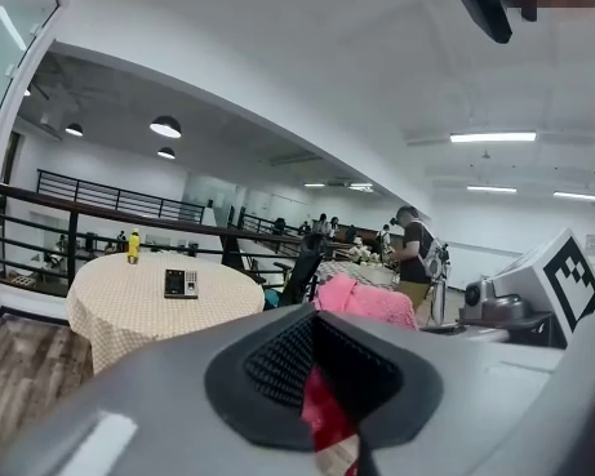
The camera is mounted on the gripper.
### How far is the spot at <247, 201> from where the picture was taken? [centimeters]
897.3 cm

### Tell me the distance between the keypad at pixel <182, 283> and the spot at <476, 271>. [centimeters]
728.7 cm

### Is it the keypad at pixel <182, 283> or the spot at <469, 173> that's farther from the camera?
the spot at <469, 173>

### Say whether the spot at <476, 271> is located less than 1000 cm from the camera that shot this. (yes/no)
yes

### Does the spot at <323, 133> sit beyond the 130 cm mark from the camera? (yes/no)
yes

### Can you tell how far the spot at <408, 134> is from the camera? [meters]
3.776 m

